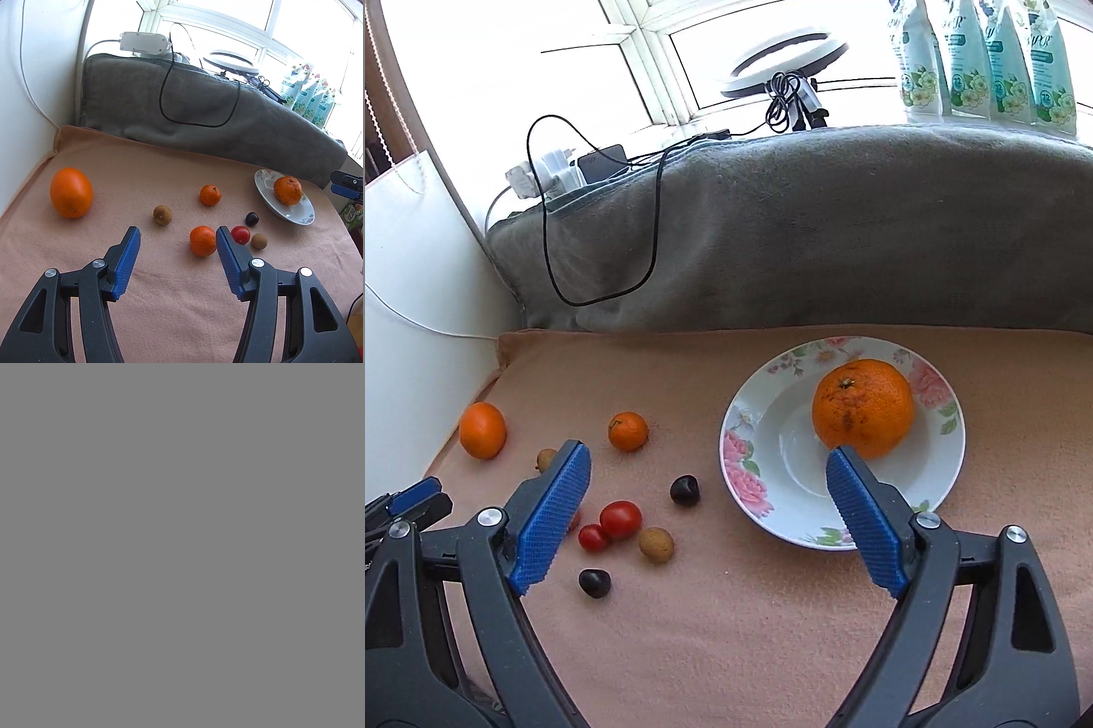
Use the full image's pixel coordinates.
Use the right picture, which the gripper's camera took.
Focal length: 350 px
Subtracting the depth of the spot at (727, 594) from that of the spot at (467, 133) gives 14.4cm.
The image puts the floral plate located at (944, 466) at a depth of 19.0cm.
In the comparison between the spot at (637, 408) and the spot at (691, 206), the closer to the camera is the spot at (691, 206).
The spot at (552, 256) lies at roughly 36.0cm from the camera.
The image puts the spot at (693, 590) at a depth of 20.4cm.
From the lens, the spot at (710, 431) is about 30.4cm away.
